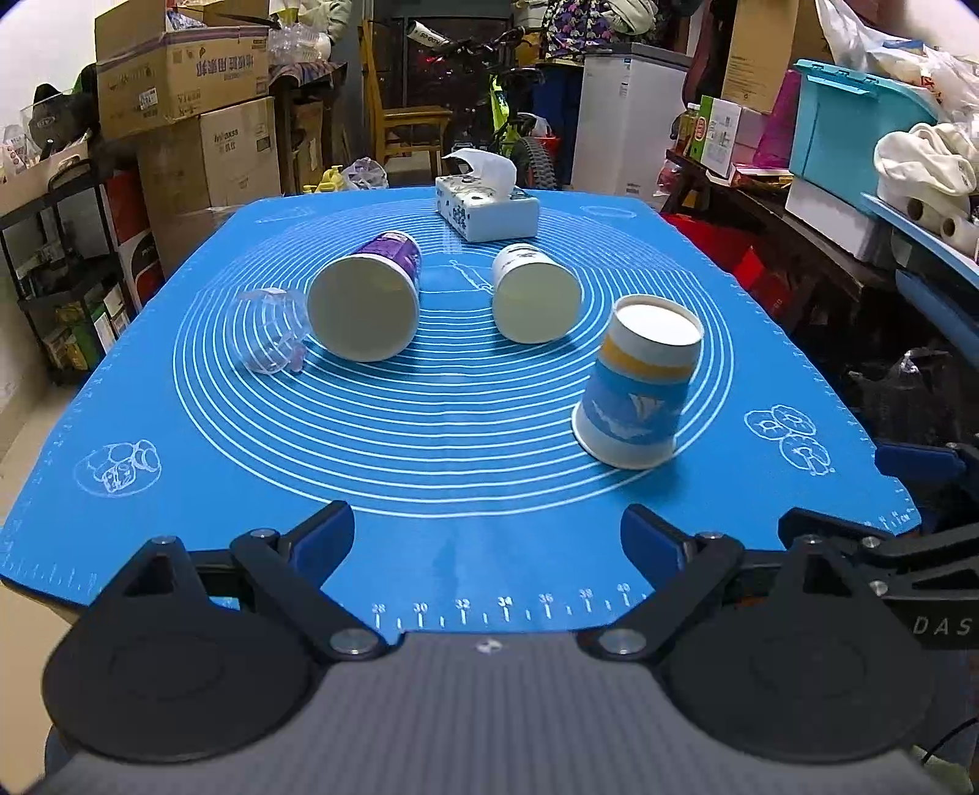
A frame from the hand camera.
(1) In pixel coordinates, is x of the white cup at <536, 291> minus x of the purple cup at <368, 294> positive or negative? Format: JSON
Solution: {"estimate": "positive"}
(2) If the purple cup at <368, 294> were knocked directly away from the white cup at <536, 291>, would it slide toward the right or left edge of the picture? Format: JSON
Solution: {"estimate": "left"}
(3) Suppose someone pokes the blue-and-yellow paper cup at <637, 392> so it slides right in the picture; does it go away from the centre or toward the centre of the frame? Format: JSON
Solution: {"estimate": "away from the centre"}
